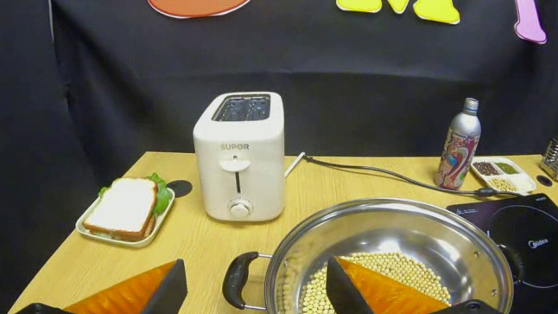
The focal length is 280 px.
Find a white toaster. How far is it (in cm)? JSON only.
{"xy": [239, 125], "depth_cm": 34.6}
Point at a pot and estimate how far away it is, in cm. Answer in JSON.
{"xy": [370, 225], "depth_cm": 31.4}
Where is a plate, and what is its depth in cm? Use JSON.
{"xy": [143, 242], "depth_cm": 32.4}
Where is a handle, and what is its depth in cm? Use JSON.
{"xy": [235, 279], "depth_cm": 22.1}
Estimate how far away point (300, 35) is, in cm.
56.0
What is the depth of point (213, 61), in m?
0.581
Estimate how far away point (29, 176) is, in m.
0.470
